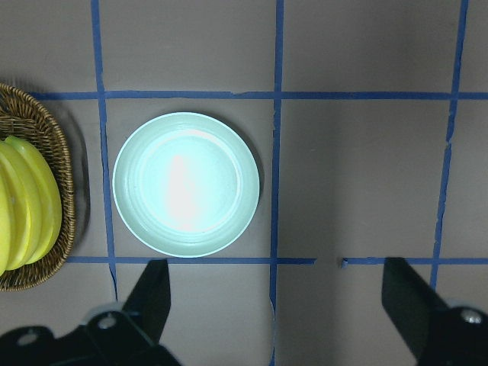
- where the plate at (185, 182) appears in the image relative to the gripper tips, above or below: above
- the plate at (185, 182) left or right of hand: left
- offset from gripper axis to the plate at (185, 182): left 10.8 cm, down 3.2 cm
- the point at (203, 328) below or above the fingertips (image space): below
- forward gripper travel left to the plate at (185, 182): 33.4 cm
